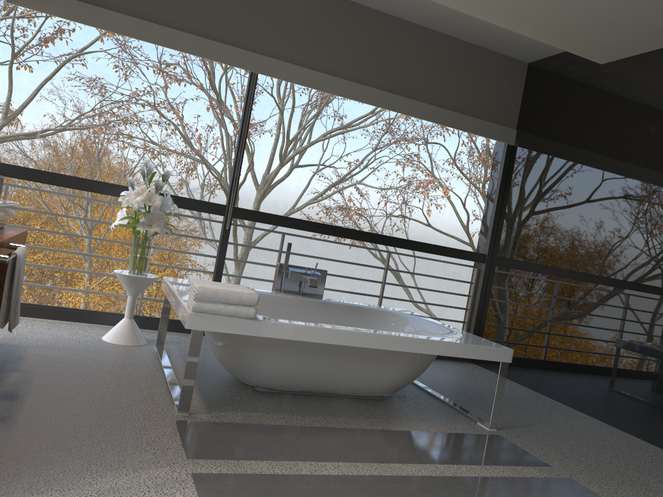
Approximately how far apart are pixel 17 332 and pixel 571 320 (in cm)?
407

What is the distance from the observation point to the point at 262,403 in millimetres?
3185

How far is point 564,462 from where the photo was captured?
122 inches

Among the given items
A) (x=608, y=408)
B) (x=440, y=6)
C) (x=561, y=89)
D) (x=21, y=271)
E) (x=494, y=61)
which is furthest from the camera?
(x=494, y=61)

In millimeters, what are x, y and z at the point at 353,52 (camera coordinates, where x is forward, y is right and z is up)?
(4957, 187, 1647)

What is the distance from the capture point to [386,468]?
2567 mm

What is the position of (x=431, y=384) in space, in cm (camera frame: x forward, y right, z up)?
(442, 77, -109)

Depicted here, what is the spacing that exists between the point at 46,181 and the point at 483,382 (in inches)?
149

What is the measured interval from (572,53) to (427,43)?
1273 mm

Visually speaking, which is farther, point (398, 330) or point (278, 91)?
point (278, 91)

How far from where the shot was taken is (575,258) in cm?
467

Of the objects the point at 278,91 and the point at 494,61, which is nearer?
the point at 494,61

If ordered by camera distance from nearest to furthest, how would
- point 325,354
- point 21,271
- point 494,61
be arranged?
point 21,271 → point 325,354 → point 494,61

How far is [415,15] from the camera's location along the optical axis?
196 inches

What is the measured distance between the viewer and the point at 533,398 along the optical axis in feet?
15.0

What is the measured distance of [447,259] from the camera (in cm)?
746

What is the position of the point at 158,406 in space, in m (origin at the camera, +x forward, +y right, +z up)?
(2.85, -0.86, -0.81)

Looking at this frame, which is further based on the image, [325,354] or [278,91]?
[278,91]

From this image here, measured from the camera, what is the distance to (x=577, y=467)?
10.0 feet

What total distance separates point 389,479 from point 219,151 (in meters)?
4.62

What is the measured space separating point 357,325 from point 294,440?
65.0 inches

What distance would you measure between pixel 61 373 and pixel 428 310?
1809 cm

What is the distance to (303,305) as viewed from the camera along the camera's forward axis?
4165mm
